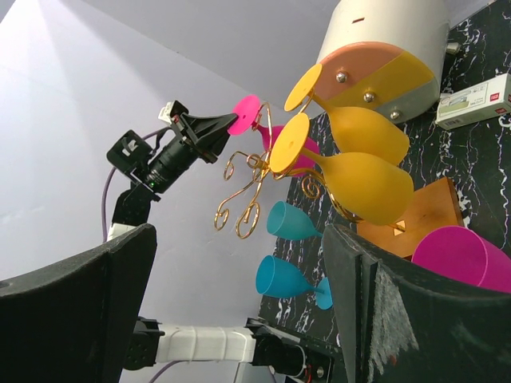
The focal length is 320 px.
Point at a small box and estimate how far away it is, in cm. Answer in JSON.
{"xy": [487, 100], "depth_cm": 50.0}
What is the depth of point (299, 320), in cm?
76.8
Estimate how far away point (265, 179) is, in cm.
108.9
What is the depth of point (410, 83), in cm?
56.5
